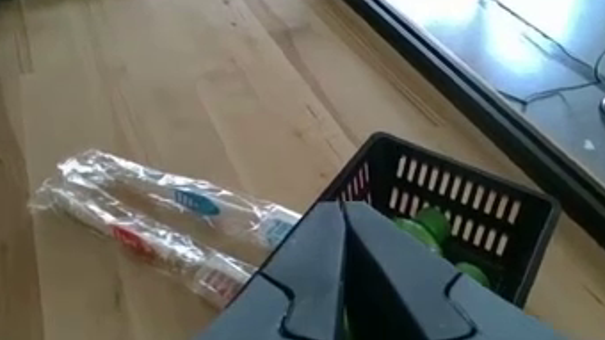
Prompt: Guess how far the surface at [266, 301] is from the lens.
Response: It's about 68 millimetres away.

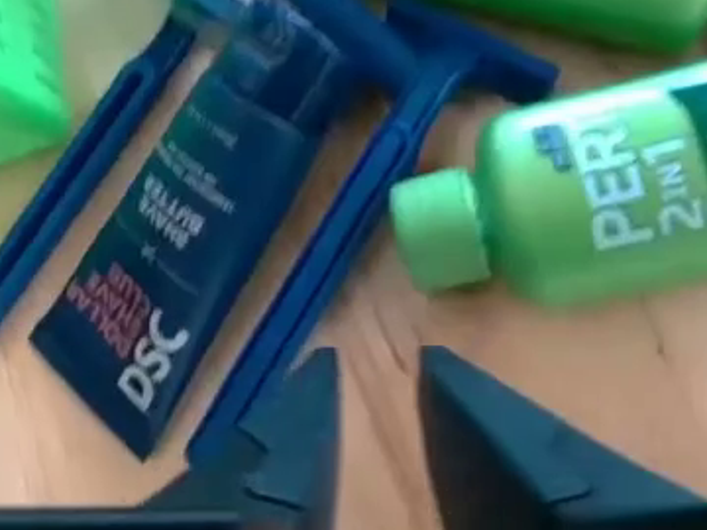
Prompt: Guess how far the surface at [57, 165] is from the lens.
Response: It's about 157 millimetres away.

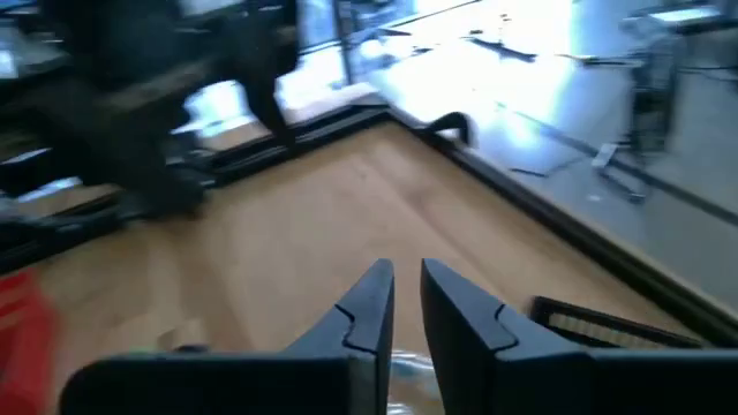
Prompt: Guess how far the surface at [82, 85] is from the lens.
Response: It's about 172 millimetres away.

